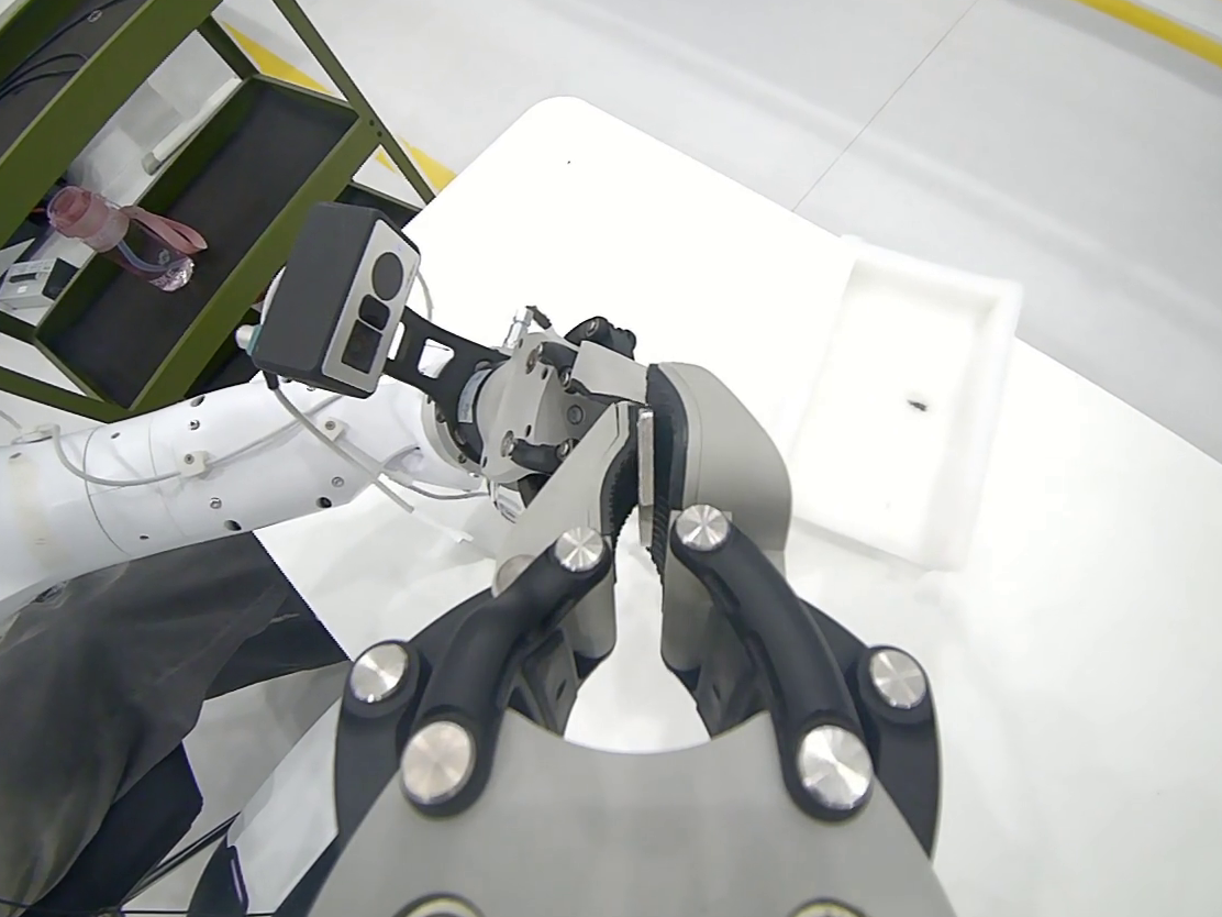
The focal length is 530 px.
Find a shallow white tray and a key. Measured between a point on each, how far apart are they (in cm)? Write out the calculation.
Shallow white tray: at (964, 326), depth ≈ 45.6 cm
Key: at (647, 465), depth ≈ 11.6 cm
Offset across the image ≈ 29.4 cm
Depth offset = 45.6 - 11.6 = 34.0 cm
Distance = √(offset across the image² + depth offset²) = √(29.4² + 34.0²) = 44.9 cm
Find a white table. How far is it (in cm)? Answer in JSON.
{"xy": [1129, 559], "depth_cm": 39.1}
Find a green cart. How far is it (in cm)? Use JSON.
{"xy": [192, 229], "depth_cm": 88.2}
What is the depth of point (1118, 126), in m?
1.238
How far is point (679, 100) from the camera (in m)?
1.450
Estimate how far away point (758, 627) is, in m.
0.076
